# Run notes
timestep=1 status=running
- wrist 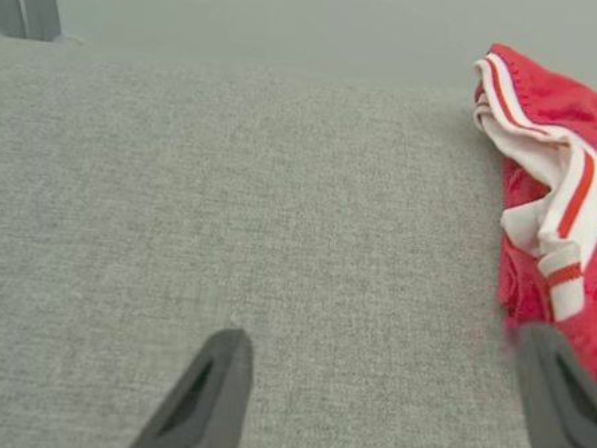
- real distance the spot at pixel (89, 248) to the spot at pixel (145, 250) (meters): 0.016
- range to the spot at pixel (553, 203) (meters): 0.182
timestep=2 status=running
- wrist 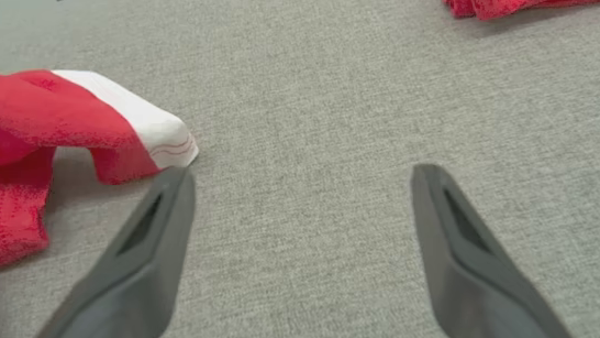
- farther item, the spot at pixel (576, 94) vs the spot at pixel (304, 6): spot at pixel (304, 6)
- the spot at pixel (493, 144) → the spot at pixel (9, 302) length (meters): 0.188
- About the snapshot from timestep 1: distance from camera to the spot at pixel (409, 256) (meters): 0.210
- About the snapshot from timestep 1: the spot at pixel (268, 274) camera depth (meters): 0.197
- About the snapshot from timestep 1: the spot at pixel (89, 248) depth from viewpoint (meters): 0.200
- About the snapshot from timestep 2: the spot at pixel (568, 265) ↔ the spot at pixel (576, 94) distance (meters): 0.083
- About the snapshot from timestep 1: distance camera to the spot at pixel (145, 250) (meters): 0.201
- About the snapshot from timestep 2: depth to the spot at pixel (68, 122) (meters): 0.192
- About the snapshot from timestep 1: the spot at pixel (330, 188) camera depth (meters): 0.240
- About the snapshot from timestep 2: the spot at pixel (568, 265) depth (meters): 0.172
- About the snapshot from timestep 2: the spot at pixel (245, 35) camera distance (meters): 0.296
